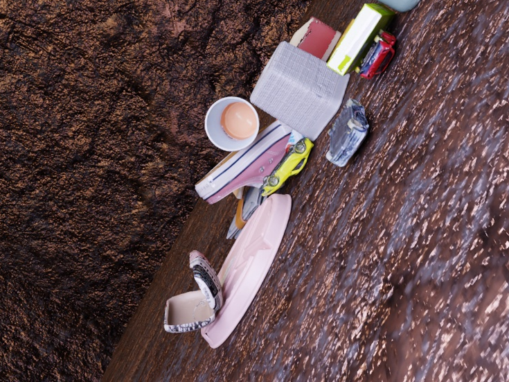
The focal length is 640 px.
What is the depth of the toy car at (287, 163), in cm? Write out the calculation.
Edge pixels: (310, 139), (264, 196)
True size ≈ 10.6 cm
Apparent size = √((310 - 264)² + (196 - 139)²) = 73 px
Distance from the camera = focal length × true size / apparent size = 640 × 10.6 / 73 = 92.9 cm
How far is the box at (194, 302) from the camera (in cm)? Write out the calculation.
Edge pixels: (204, 256), (167, 332)
True size ≈ 10.8 cm
Apparent size = √((204 - 167)² + (332 - 256)²) = 85 px
Distance from the camera = focal length × true size / apparent size = 640 × 10.8 / 85 = 81.3 cm
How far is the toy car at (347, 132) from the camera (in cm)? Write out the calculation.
Edge pixels: (363, 106), (329, 161)
True size ≈ 6.8 cm
Apparent size = √((363 - 329)² + (161 - 106)²) = 65 px
Distance from the camera = focal length × true size / apparent size = 640 × 6.8 / 65 = 67.0 cm
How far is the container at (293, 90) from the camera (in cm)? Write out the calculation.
Edge pixels: (263, 69), (337, 110)
True size ≈ 12.5 cm
Apparent size = √((337 - 263)² + (110 - 69)²) = 85 px
Distance from the camera = focal length × true size / apparent size = 640 × 12.5 / 85 = 94.1 cm
